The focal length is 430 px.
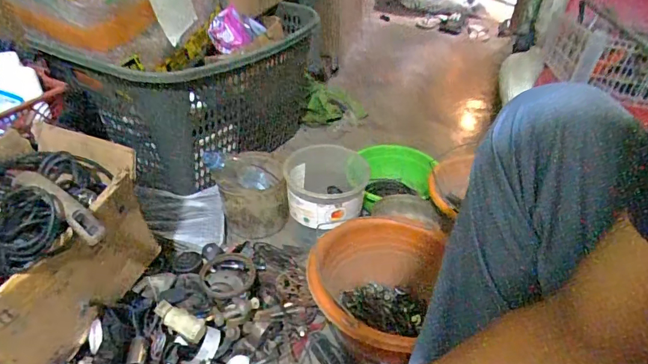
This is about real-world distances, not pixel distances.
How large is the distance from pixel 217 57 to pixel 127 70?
9.74 inches

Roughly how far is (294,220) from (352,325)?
318 mm

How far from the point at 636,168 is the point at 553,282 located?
0.122m

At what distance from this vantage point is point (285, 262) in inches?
33.25

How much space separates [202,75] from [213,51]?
18.1 cm

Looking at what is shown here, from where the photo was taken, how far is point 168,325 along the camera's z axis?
0.639m

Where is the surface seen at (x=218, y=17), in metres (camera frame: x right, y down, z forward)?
(-0.219, -0.341, 0.888)

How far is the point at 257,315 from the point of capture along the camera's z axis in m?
0.714

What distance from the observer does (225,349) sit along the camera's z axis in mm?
668

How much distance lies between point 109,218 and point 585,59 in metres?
1.151

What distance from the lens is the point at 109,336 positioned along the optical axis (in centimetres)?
61.3

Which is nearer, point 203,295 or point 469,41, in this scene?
point 203,295

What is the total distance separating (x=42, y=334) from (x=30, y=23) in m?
0.514

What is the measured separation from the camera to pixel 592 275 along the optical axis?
1.215ft

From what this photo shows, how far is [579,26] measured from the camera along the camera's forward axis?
1290 millimetres

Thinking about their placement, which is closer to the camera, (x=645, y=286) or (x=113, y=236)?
(x=645, y=286)

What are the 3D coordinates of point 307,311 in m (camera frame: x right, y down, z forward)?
(-0.028, 0.221, 0.729)

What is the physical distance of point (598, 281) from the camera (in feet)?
1.204

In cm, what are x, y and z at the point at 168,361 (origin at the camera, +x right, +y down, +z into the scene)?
(-23.0, 26.6, 63.2)

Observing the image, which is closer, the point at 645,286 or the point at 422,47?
the point at 645,286

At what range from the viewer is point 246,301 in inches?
27.18

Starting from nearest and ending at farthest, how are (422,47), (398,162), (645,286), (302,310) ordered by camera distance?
(645,286), (302,310), (398,162), (422,47)

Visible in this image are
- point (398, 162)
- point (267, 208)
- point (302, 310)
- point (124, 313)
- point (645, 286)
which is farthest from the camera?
point (398, 162)
